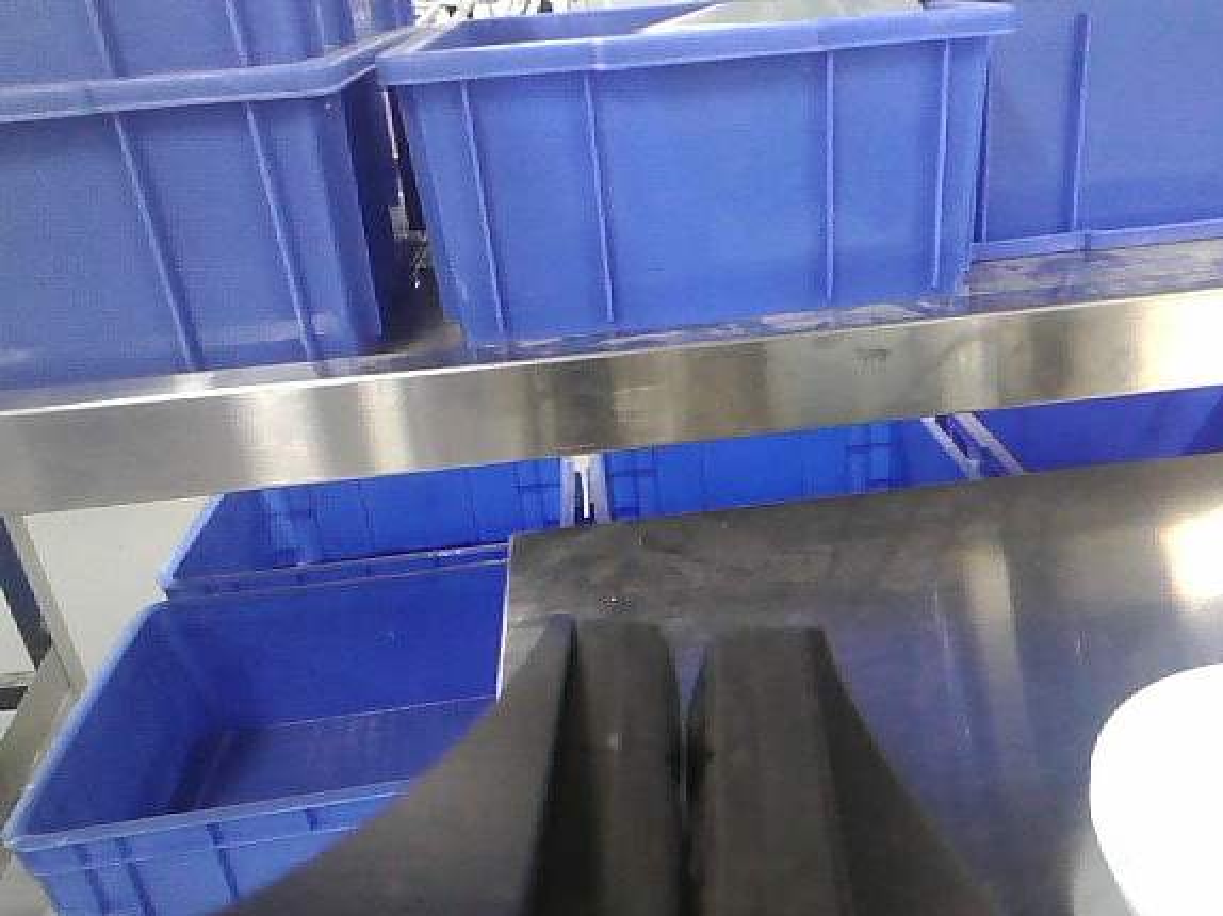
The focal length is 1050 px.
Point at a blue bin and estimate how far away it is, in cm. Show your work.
Location: (623, 180)
Endpoints: (421, 188), (979, 135)
Size in the image = sqrt((979 - 421)^2 + (188 - 135)^2) = 561 px
Actual size: about 32.5 cm
Depth = focal length * actual size / size in the image = 1050 * 32.5 / 561 = 60.8 cm
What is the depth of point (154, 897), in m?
0.828
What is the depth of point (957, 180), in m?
0.625
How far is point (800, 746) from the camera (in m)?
0.091
